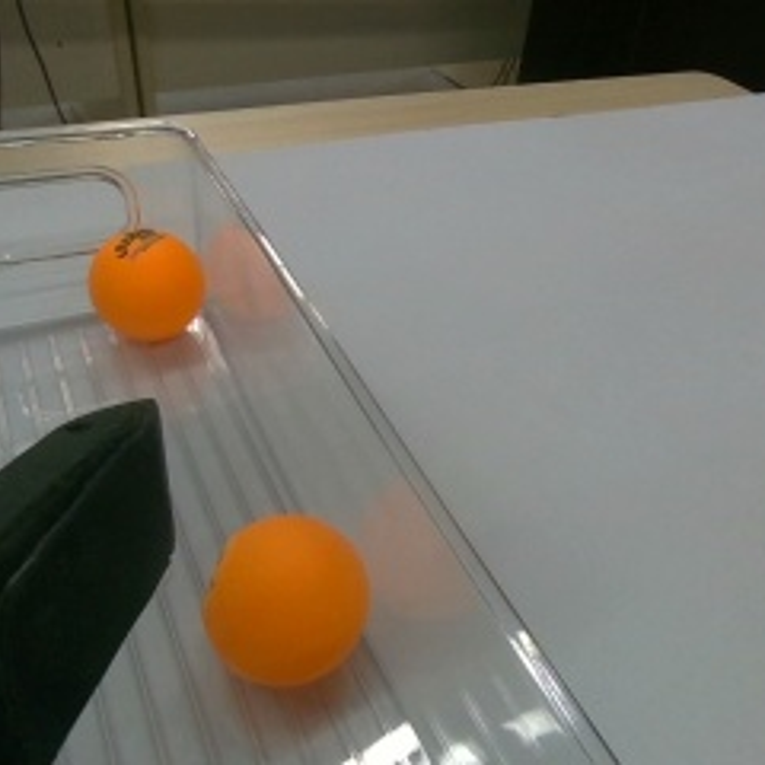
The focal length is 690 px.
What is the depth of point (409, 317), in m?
0.30
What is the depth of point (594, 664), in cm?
19.4
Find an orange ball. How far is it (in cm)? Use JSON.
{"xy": [148, 278], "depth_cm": 23.5}
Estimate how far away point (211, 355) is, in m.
0.26
